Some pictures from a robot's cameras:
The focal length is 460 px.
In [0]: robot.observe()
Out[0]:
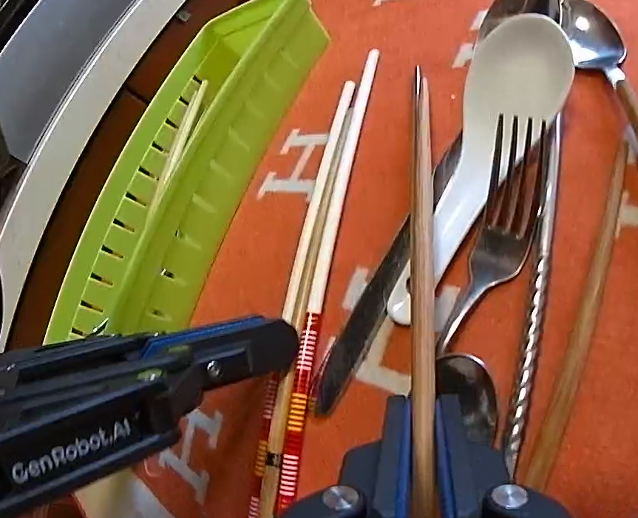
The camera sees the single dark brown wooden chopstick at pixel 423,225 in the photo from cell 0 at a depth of 14.4 centimetres.
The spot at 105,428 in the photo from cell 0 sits 9.4 centimetres from the camera.
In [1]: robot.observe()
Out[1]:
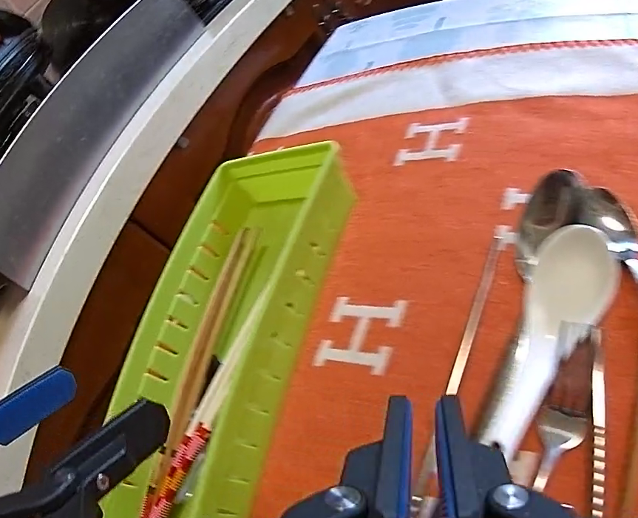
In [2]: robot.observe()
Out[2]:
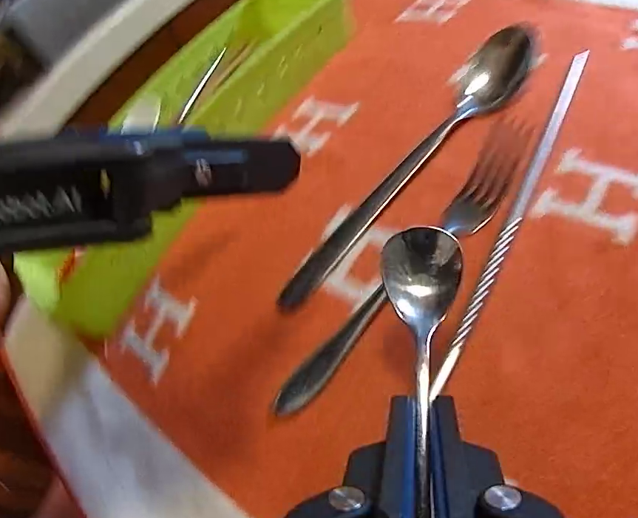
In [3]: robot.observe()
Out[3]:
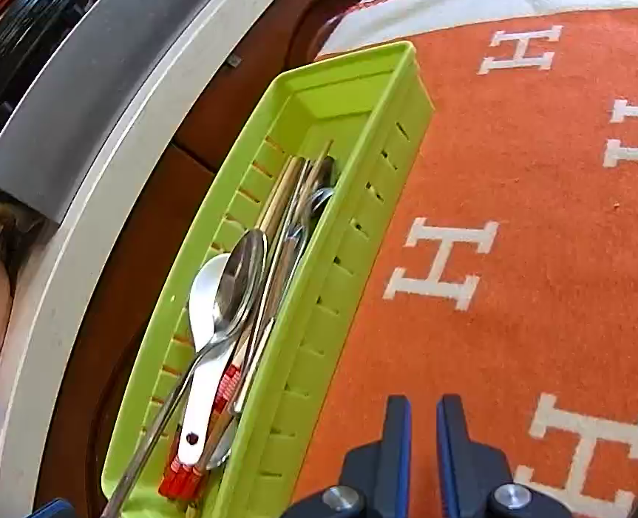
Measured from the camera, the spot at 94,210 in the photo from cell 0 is 29.4 centimetres away.
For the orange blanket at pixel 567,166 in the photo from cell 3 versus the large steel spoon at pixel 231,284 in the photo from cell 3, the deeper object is the large steel spoon.
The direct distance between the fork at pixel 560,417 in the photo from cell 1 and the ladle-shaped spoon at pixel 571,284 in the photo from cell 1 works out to 6.2 centimetres.
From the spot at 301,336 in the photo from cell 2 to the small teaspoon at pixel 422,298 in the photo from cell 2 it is 7.4 centimetres.
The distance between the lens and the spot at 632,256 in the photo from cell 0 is 11.2 centimetres.
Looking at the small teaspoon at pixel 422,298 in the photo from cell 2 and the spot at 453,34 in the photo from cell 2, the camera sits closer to the small teaspoon at pixel 422,298 in the photo from cell 2.
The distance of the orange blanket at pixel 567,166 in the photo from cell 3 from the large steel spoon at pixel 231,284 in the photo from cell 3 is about 18.8 centimetres.
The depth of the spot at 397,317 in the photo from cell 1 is 24.7 centimetres.
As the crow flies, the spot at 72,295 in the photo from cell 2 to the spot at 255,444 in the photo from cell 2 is 13.5 centimetres.
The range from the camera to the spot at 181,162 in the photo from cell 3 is 38.0 centimetres.
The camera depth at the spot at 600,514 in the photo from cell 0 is 8.9 centimetres.
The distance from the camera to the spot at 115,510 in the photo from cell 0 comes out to 23.0 centimetres.
